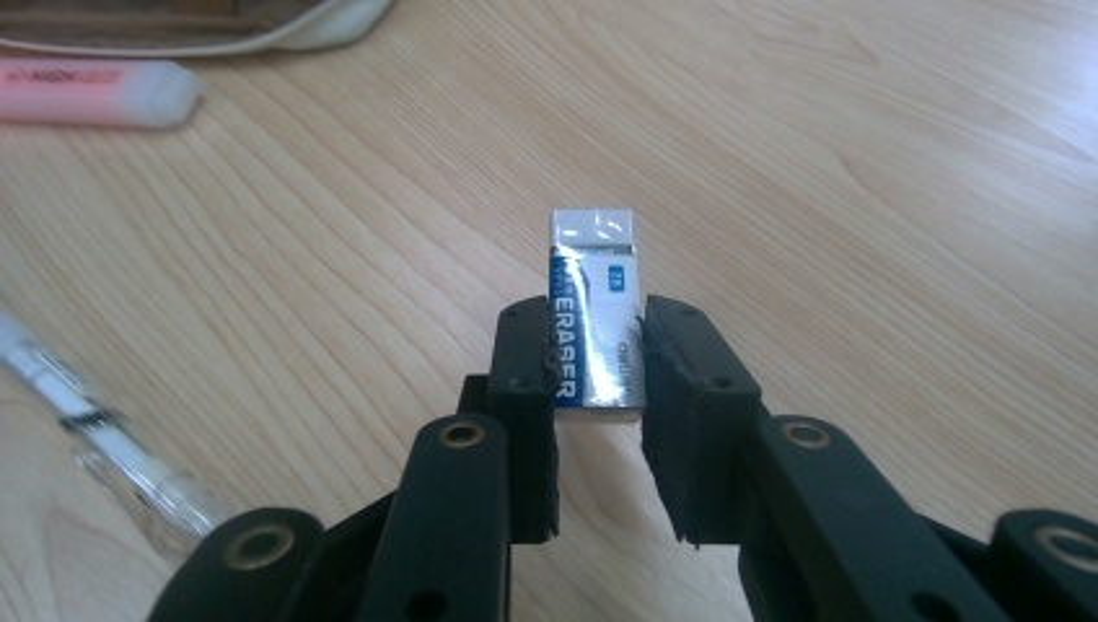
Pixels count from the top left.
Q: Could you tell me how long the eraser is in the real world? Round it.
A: Around 0.03 meters.
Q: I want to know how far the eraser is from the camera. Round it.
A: Around 0.09 meters.
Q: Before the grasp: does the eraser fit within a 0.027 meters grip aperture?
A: Yes.
